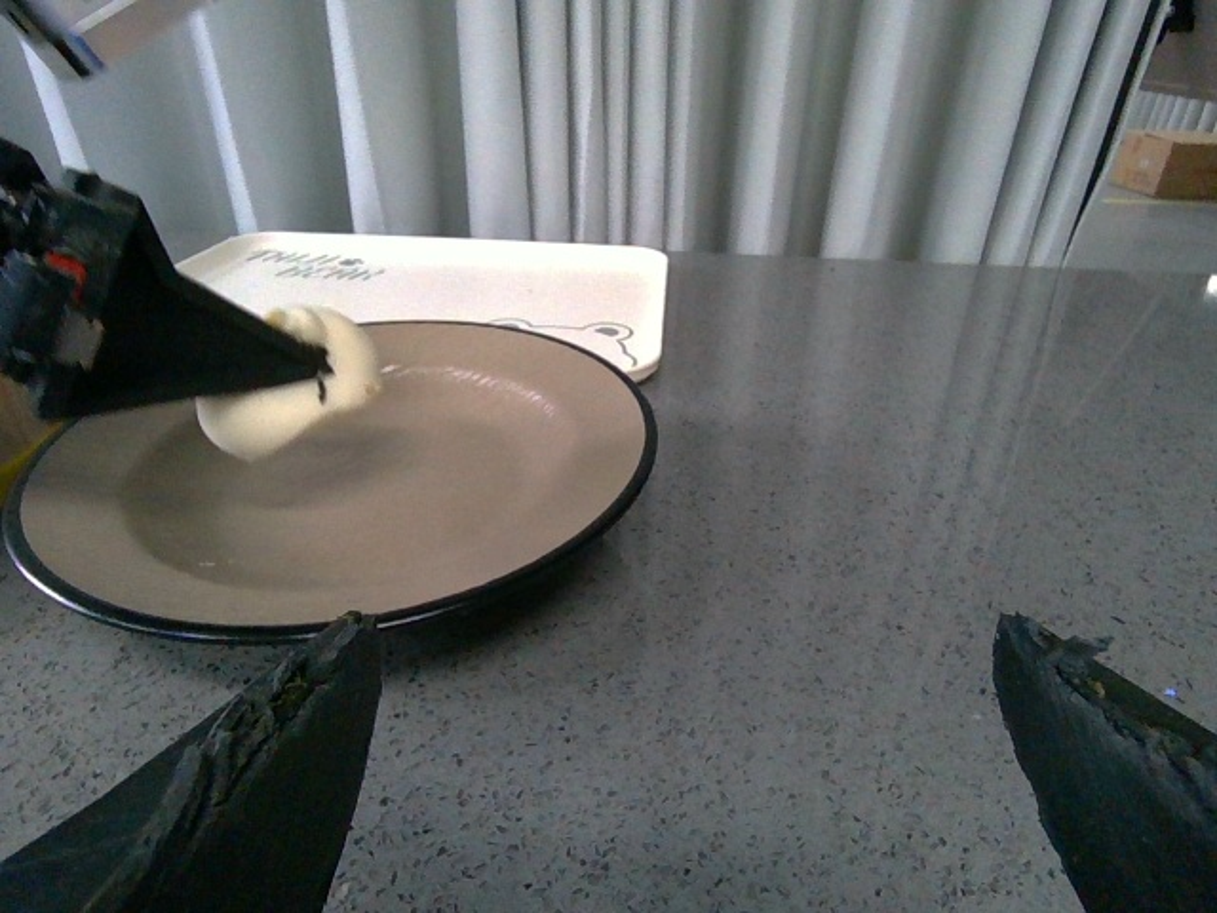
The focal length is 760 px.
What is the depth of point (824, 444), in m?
0.390
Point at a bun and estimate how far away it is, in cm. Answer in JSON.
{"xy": [267, 409], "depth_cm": 26.8}
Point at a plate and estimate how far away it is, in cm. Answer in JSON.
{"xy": [476, 495], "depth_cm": 30.6}
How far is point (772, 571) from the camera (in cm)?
29.7
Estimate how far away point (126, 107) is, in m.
0.695
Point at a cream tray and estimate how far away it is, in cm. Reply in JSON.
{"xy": [457, 274], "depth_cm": 63.1}
